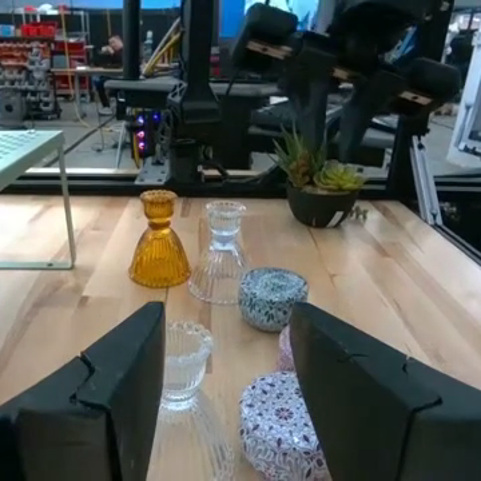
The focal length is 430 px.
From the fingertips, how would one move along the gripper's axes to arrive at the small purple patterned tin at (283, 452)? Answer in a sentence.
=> The small purple patterned tin at (283, 452) is 4.2 centimeters right, 13.6 centimeters down and 9.1 centimeters forward.
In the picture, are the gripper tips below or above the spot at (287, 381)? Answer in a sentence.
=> The gripper tips appear above the spot at (287, 381) in the picture.
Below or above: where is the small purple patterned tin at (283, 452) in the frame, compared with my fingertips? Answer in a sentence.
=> The small purple patterned tin at (283, 452) appears below the fingertips in the frame.
